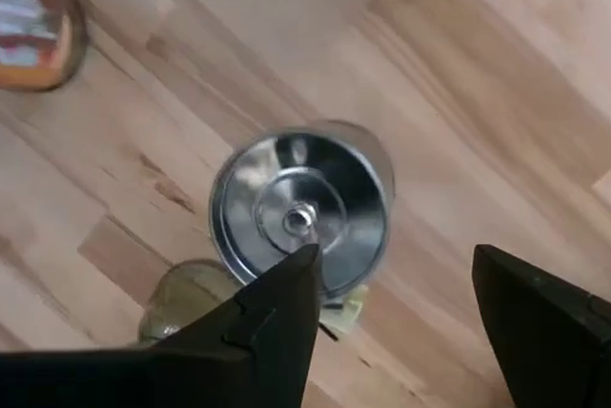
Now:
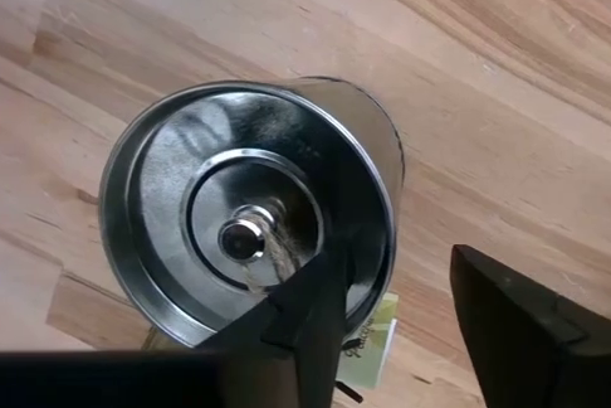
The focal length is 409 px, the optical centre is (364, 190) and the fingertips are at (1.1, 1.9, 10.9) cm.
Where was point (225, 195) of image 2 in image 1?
[290, 193]
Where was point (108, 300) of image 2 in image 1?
[135, 243]
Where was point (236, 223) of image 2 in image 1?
[296, 212]
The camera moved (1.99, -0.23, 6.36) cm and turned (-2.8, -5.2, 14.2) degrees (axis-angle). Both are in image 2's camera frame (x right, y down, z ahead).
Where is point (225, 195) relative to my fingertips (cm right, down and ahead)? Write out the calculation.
In image 1: (290, 193)
Lens distortion: small
With the camera's turn undone = (290, 193) rotated by (2.8, 5.2, -14.2) degrees = (328, 187)
Disparity in x = 328 - 225 = 103 px
Pixels from centre = 328 - 364 = -36 px
Depth = (focal length · move right - pixels from centre · move ahead) / disparity = (409 · 1.99 - (-36) · 6.36) / 103 = (813.91 - (-228.96)) / 103 = 1042.87 / 103 = 10.1 cm
Right of the camera = (x - centre x) · depth / focal length = (225 - 364) · 10.1 / 409 = -3.4 cm
Down from the camera = (y - centre y) · depth / focal length = (195 - 190) · 10.1 / 409 = 0.1 cm
Offset = (right, down, depth) - fingertips = (-3.4, 0.1, 10.1) - (1.1, 1.9, 10.9) = (-4.5, -1.8, -0.8) cm
Would the fingertips close on that exact spot? no
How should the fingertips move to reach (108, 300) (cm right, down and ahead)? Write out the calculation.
In image 1: (135, 243)
Lens distortion: small
With the camera's turn undone = (135, 243) rotated by (2.8, 5.2, -14.2) degrees = (199, 268)
Disparity in x = 199 - 108 = 91 px
Pixels from centre = 199 - 364 = -165 px
Depth = (focal length · move right - pixels from centre · move ahead) / disparity = (409 · 1.99 - (-165) · 6.36) / 91 = (813.91 - (-1049.4)) / 91 = 1863.31 / 91 = 20.5 cm
Right of the camera ≈ -13.0 cm
Down from the camera ≈ 5.6 cm
Offset = (right, down, depth) - fingertips = (-13.0, 5.6, 20.5) - (1.1, 1.9, 10.9) = (-14.1, 3.7, 9.6) cm
Would the fingertips close on that exact spot? no
